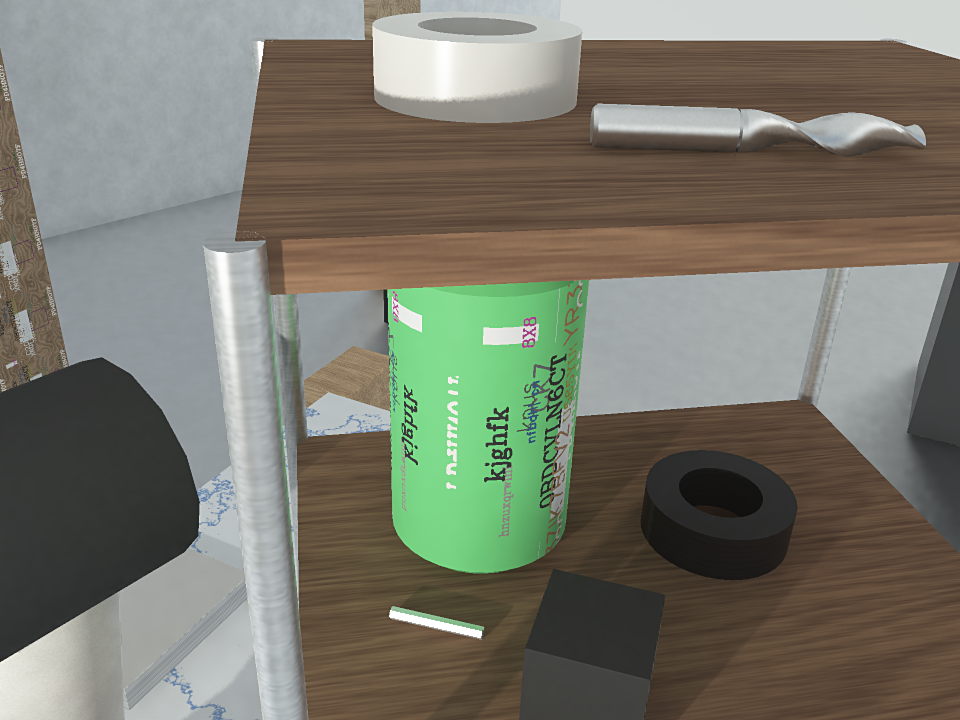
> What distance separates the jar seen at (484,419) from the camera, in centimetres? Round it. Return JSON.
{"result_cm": 29}
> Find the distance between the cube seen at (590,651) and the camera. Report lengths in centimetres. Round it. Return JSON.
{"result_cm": 25}
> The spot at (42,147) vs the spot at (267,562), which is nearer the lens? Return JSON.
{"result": "spot at (267,562)"}
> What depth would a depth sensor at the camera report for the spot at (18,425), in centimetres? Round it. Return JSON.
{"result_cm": 28}
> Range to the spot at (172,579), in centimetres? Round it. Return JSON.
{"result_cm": 79}
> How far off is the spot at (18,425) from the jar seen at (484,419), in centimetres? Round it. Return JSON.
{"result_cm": 15}
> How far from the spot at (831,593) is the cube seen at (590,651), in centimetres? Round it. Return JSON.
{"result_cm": 12}
